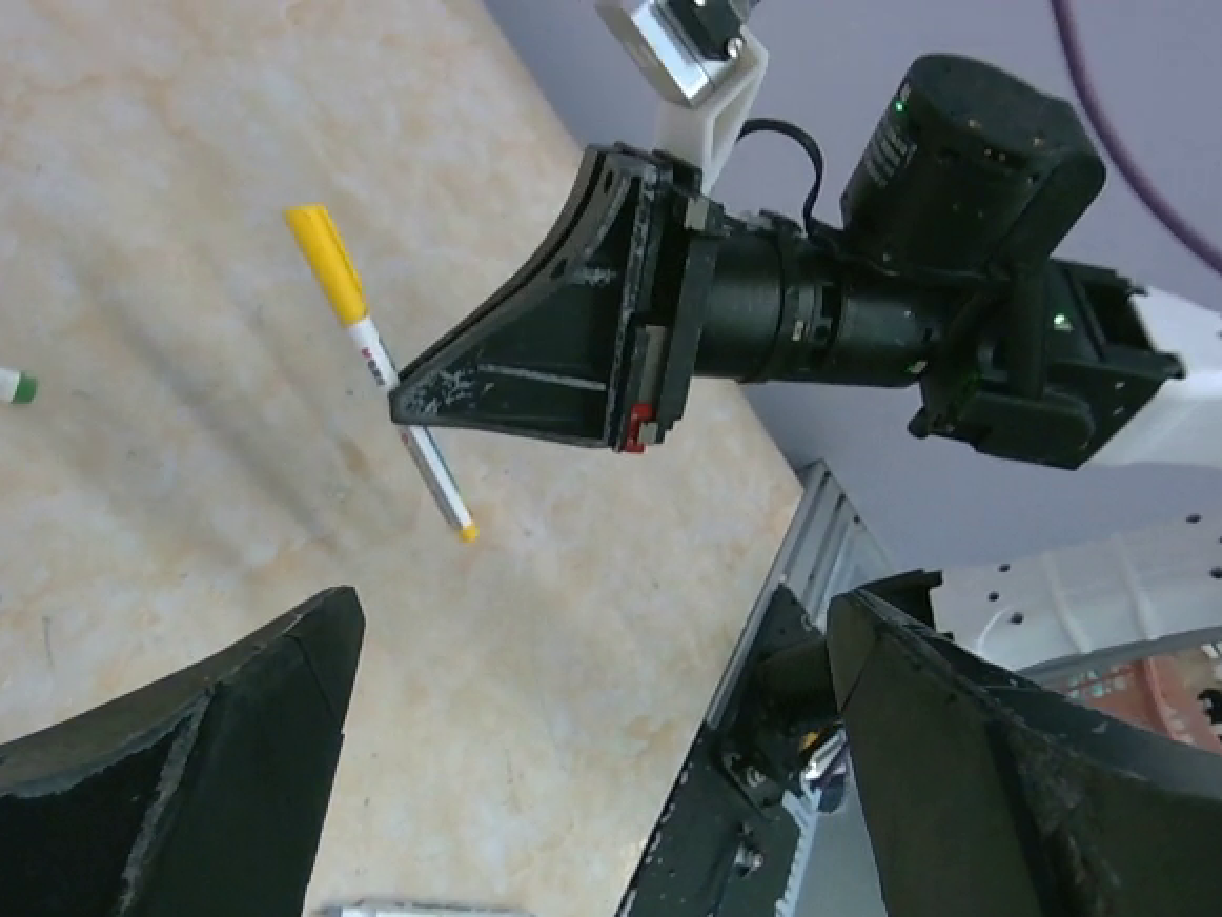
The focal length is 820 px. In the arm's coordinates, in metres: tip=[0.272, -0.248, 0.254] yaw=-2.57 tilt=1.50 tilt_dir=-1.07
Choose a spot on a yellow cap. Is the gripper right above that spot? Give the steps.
Yellow cap: at (312, 226)
Spot straight below the gripper: (160, 836)
Error right in the picture ≈ -0.048 m (as if seen from straight overhead; perspective puts the point's pixel right of the landing spot)
Error up in the picture ≈ 0.157 m
Picture right, in the arm's axes = (cos(yaw), sin(yaw)) = (cos(-2.57), sin(-2.57)) = (-0.841, -0.541)
Picture up, in the arm's axes = (-sin(yaw), cos(yaw)) = (0.541, -0.841)
Move = error right × picture right + error up × picture up = -0.048 × (-0.841, -0.541) + 0.157 × (0.541, -0.841) = (0.125, -0.106) m
New position = tip + move = (0.272, -0.248) + (0.125, -0.106) = (0.397, -0.354) m
Distance to move = √(0.125² + (-0.106)²) = 0.164 m
Lined up (within 0.02 m)? 0.164 ≥ 0.02, so no
